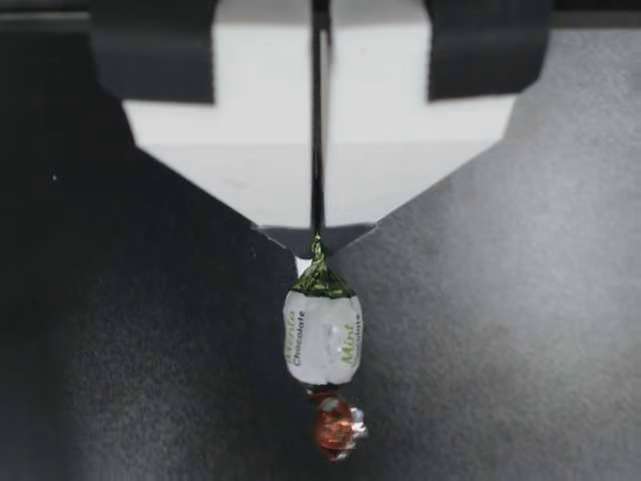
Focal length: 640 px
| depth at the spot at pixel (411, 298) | 33.4 cm |
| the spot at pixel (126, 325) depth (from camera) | 32.0 cm |
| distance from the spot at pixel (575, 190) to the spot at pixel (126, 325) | 24.4 cm |
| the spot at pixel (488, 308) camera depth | 33.9 cm |
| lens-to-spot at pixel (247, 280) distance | 32.5 cm |
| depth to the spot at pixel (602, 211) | 34.3 cm |
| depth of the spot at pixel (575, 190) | 34.0 cm |
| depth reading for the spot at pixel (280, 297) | 32.7 cm |
